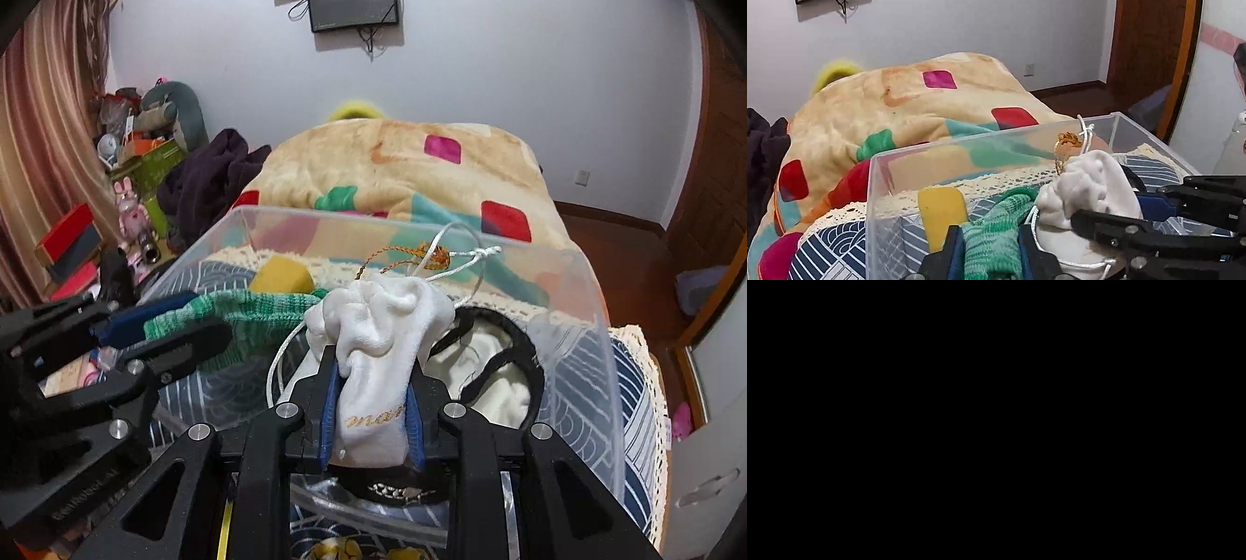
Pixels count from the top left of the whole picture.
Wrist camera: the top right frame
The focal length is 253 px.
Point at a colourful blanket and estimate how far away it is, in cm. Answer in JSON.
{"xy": [909, 102], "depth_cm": 54.7}
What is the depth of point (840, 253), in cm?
19.2
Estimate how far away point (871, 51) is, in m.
1.142
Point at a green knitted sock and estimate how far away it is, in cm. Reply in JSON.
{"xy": [991, 245], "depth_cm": 10.9}
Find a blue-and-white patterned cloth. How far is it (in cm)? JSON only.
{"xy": [823, 274], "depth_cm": 17.0}
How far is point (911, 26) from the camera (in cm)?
116.9
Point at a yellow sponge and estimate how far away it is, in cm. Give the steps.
Location: (944, 212)
Edges: (922, 222), (966, 211)
Span in the image = √((966 - 922)² + (222 - 211)²) = 45 px
Real span ≈ 3.5 cm
Depth = focal length · real span / span in the image = 253 · 3.5 / 45 = 19.7 cm
